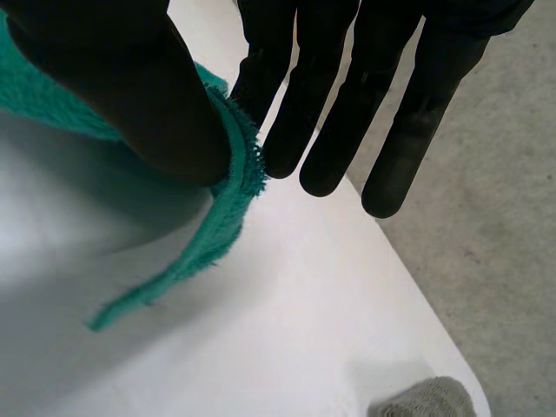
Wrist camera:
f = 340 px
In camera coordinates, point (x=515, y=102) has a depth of 513 millimeters.
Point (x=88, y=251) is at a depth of 210 millimeters.
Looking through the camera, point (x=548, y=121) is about 497 millimeters away.
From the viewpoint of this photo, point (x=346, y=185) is 639 millimeters away.
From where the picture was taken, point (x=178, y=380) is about 209 millimeters away.
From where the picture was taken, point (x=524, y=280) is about 548 millimeters away.
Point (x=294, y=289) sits 346 millimeters from the camera.
